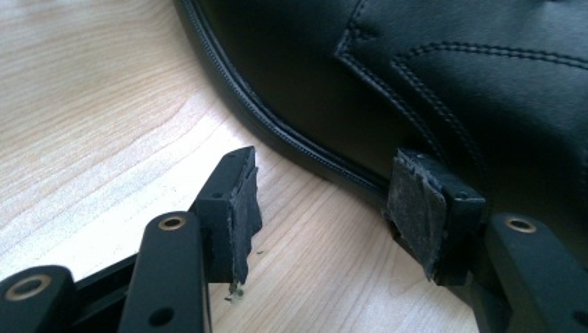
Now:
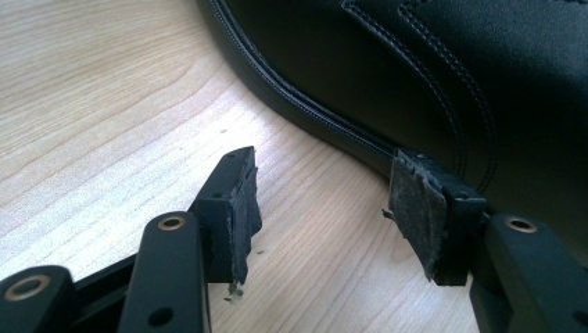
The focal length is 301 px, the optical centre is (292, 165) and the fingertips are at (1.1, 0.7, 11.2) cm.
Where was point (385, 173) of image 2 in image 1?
[378, 206]
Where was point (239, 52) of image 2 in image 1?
[232, 89]
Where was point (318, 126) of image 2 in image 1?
[312, 163]
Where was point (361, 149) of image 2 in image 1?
[354, 184]
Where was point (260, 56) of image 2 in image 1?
[253, 95]
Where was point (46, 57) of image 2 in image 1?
[36, 101]
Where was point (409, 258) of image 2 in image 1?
[405, 293]
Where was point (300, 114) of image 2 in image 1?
[294, 151]
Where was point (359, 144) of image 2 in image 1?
[354, 181]
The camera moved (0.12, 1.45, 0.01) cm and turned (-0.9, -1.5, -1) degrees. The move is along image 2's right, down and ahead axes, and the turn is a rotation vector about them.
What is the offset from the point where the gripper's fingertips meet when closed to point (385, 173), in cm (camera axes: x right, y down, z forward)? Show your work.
Match in image 1: (378, 206)
Lens distortion: small
Without the rotation = (378, 206) rotated by (0.9, 1.5, 1) degrees = (386, 203)
Disparity in y = 203 - 173 = 30 px
Pixels from centre = 203 - 165 = 38 px
Depth = (focal length * move down - pixels from centre * move ahead) / disparity = (301 * 1.45 - 38 * 0.01) / 30 = (436.45 - 0.38) / 30 = 436.07 / 30 = 14.5 cm
Right of the camera = (x - centre x) * depth / focal length = (385 - 292) * 14.5 / 301 = 4.5 cm
Down from the camera = (y - centre y) * depth / focal length = (173 - 165) * 14.5 / 301 = 0.4 cm
From the fingertips = (right, down, depth) - fingertips = (4.5, 0.4, 14.5) - (1.1, 0.7, 11.2) = (3.4, -0.3, 3.3) cm
Would the fingertips close on that exact spot? no
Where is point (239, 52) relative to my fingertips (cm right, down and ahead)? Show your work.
Match in image 1: (232, 89)
Lens distortion: small
Without the rotation = (232, 89) rotated by (0.9, 1.5, 1) degrees = (241, 83)
Disparity in y = 83 - 52 = 31 px
Pixels from centre = 83 - 165 = -82 px
Depth = (focal length * move down - pixels from centre * move ahead) / disparity = (301 * 1.45 - (-82) * 0.01) / 31 = (436.45 - (-0.82)) / 31 = 437.27 / 31 = 14.1 cm
Right of the camera = (x - centre x) * depth / focal length = (239 - 292) * 14.1 / 301 = -2.5 cm
Down from the camera = (y - centre y) * depth / focal length = (52 - 165) * 14.1 / 301 = -5.3 cm
From the fingertips = (right, down, depth) - fingertips = (-2.5, -5.3, 14.1) - (1.1, 0.7, 11.2) = (-3.6, -6.0, 2.9) cm
Would the fingertips close on that exact spot? no
